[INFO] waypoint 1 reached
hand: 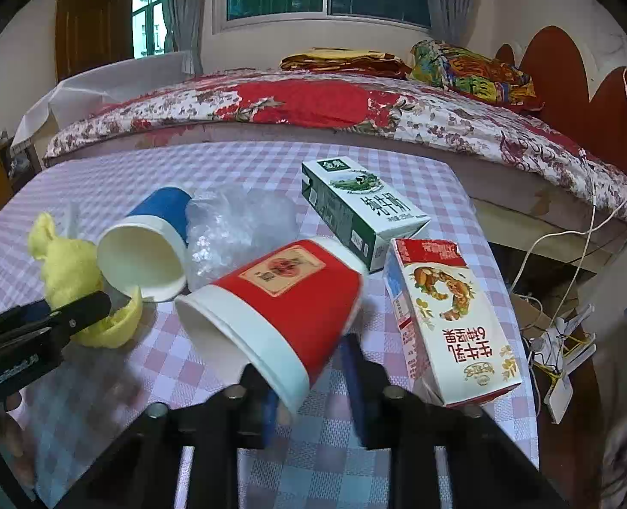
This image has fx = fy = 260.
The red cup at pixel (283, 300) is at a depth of four inches.
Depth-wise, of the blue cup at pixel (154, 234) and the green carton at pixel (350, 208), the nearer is the blue cup.
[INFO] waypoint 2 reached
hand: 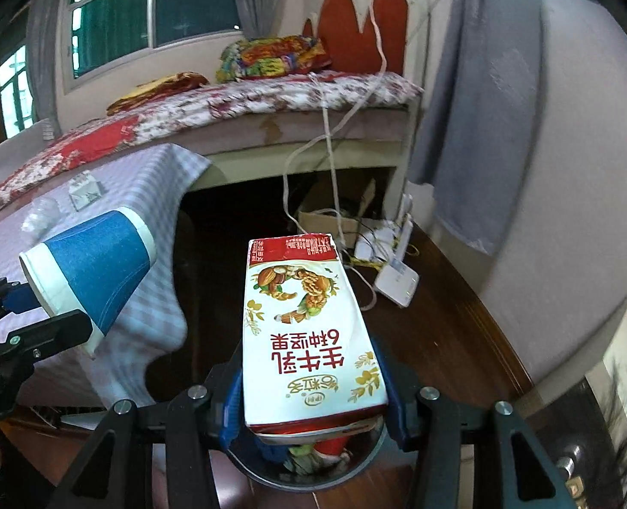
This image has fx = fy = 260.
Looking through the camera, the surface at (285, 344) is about four inches away.
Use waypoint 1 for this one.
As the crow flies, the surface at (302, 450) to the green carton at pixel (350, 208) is six inches.
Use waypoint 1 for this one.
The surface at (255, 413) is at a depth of three inches.
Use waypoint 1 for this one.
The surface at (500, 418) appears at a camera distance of four inches.
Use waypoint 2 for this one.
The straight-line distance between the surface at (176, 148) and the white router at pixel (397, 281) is twenty-seven inches.
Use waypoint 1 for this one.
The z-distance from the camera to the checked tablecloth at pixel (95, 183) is fourteen inches.
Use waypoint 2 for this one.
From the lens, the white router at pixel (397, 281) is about twenty-nine inches away.
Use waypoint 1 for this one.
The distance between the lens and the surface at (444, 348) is four inches.
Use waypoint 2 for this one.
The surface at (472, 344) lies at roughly twenty-four inches from the camera.
